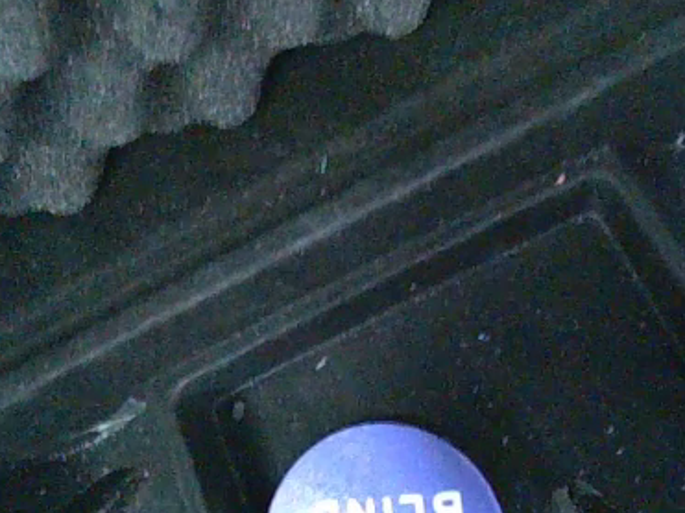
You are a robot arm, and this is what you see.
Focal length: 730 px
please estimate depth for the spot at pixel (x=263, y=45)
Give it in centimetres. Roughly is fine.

~12 cm

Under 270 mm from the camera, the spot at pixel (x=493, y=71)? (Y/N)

Y

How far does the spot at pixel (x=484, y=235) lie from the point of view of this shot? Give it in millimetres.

~141 mm

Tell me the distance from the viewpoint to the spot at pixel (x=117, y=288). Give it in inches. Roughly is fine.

~5 in

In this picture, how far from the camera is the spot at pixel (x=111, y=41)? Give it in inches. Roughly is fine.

~4 in

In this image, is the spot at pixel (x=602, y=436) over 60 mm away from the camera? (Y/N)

Y

